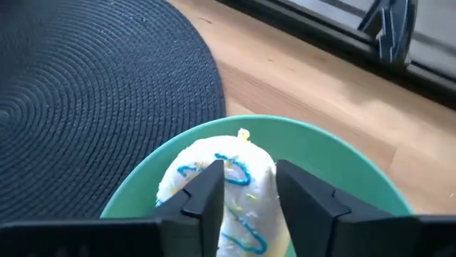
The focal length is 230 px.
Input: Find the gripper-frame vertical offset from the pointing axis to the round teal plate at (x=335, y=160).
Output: 0.026 m down.
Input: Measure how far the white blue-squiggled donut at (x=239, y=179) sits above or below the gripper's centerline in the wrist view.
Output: 0.002 m down.
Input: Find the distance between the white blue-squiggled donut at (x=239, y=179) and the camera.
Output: Around 0.104 m.
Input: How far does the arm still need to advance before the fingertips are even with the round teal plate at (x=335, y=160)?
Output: Around 0.056 m.
